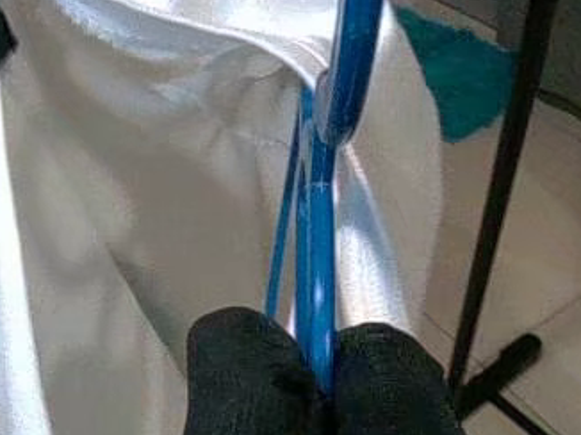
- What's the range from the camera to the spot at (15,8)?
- 19.8 cm
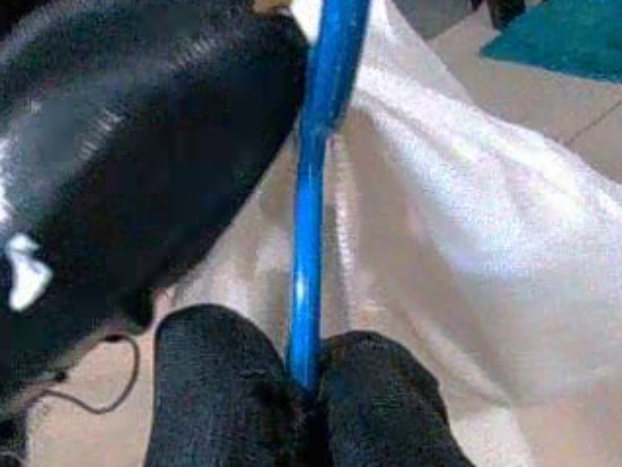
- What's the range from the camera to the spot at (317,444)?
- 7.4 cm
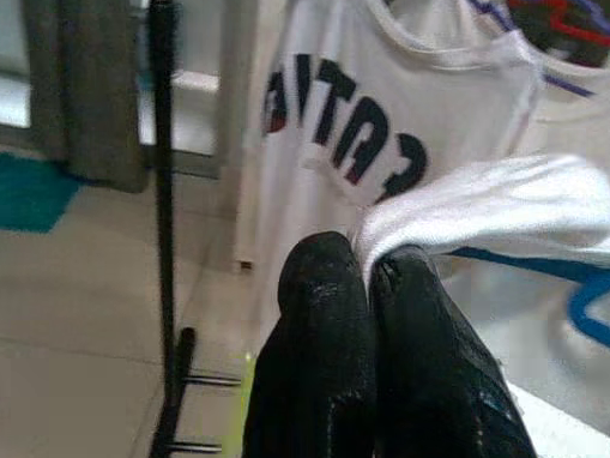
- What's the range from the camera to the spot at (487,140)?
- 46.1 cm
